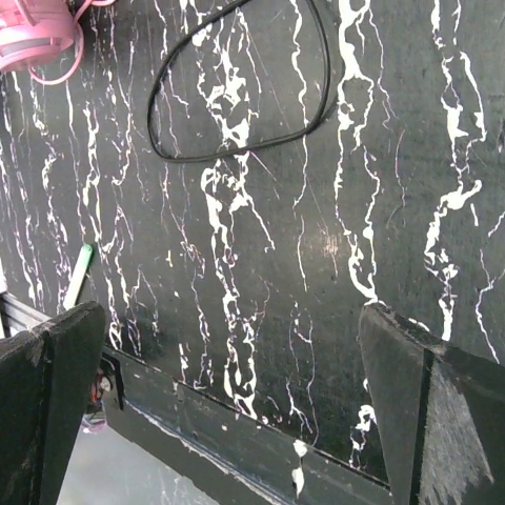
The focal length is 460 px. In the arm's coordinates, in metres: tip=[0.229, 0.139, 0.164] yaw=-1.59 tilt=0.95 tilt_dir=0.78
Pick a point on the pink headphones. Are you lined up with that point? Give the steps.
Pink headphones: pixel (34, 25)
Where the gripper would land, going straight down: (430, 235)
Gap right in the picture: about -0.327 m
Gap up in the picture: about 0.144 m
Picture right, in the arm's axes = (cos(yaw), sin(yaw)) = (cos(-1.59), sin(-1.59)) = (-0.019, -1.000)
Picture up, in the arm's axes = (-sin(yaw), cos(yaw)) = (1.000, -0.019)
Move = gap right * picture right + gap up * picture up = -0.327 * (-0.019, -1.000) + 0.144 * (1.000, -0.019) = (0.150, 0.324) m
Target = tip + move = (0.229, 0.139) + (0.150, 0.324) = (0.379, 0.463) m
Length of the move = sqrt(0.150^2 + 0.324^2) = 0.357 m
Lined up (within 0.02 m)? 0.357 >= 0.02, so no
